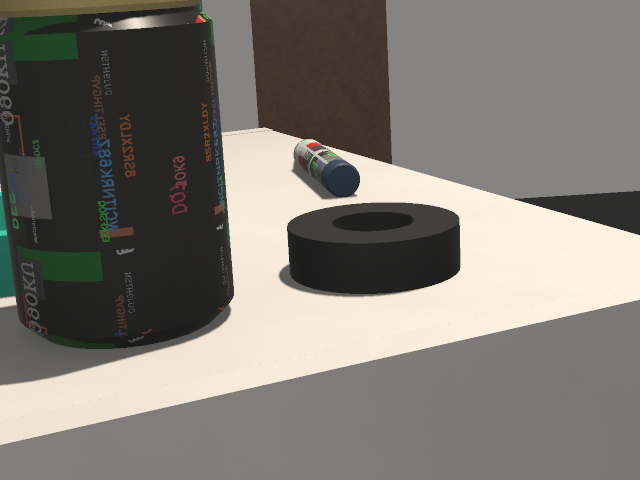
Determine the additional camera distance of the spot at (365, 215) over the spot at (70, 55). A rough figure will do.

113 mm

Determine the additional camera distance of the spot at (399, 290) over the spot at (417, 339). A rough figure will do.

50 mm

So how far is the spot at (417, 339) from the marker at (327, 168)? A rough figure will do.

224 mm

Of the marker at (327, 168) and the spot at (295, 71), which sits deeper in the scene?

the spot at (295, 71)

